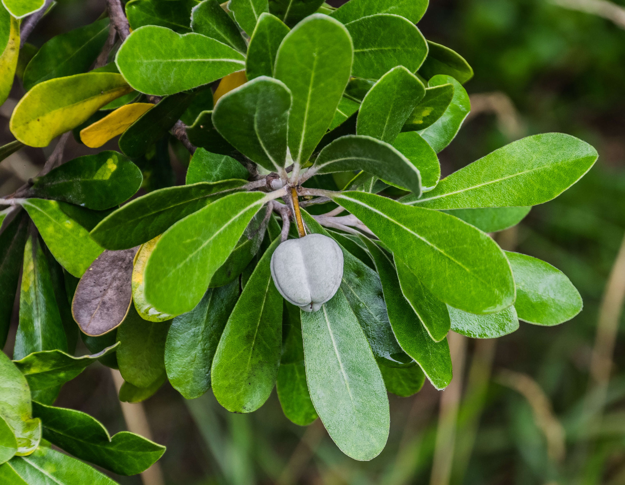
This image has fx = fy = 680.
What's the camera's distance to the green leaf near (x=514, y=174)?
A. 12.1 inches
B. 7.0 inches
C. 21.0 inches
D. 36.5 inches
B

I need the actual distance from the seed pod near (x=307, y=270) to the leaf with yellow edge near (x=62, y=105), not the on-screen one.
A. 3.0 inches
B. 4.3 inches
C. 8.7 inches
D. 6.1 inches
A

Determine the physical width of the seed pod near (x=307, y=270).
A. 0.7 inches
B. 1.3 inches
A

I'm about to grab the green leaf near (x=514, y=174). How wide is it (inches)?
0.6 inches

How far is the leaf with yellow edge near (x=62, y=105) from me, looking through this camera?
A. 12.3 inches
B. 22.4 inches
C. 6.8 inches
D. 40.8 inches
C

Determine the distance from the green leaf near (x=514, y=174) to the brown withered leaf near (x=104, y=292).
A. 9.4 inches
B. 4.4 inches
B

